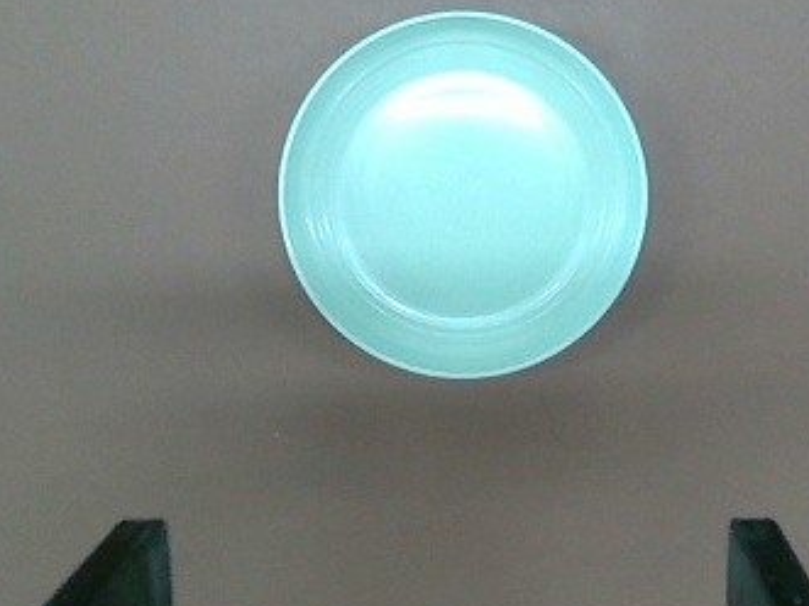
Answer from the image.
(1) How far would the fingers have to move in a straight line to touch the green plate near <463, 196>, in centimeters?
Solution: 37 cm
